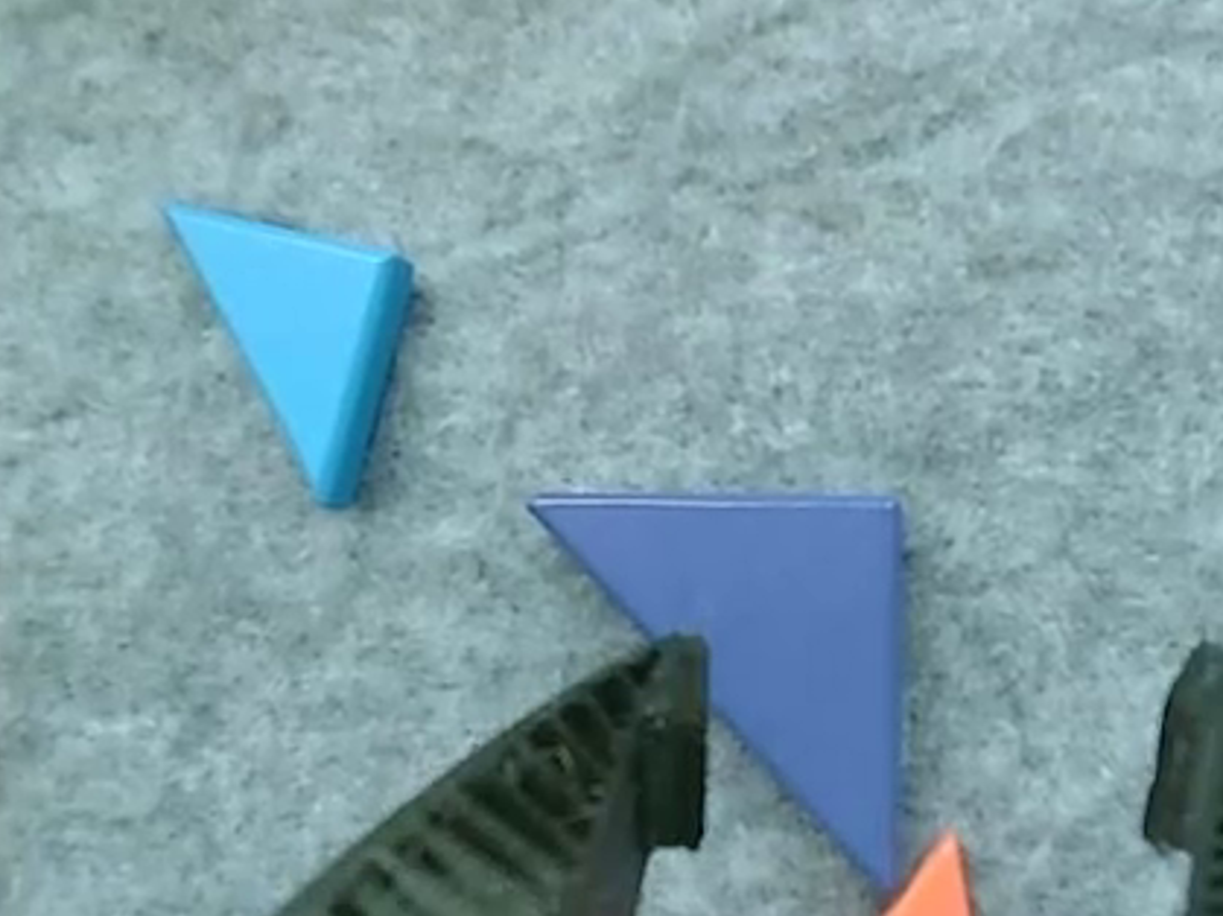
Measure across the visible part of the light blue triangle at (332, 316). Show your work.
Physical size ≈ 2.4 cm
Opposite edges: (248, 361), (413, 273)
Size in pixels = √((413 - 248)² + (361 - 273)²) = 187 px
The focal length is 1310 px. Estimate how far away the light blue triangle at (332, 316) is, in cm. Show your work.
Distance from the camera = focal length · physical size / size in pixels = 1310 · 2.4 / 187 = 16.8 cm
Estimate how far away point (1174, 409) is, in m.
0.167
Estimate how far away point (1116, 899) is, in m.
0.161
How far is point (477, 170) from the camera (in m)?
0.182
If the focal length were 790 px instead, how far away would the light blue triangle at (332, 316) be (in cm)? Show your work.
Distance from the camera = focal length · physical size / size in pixels = 790 · 2.4 / 187 = 10.1 cm
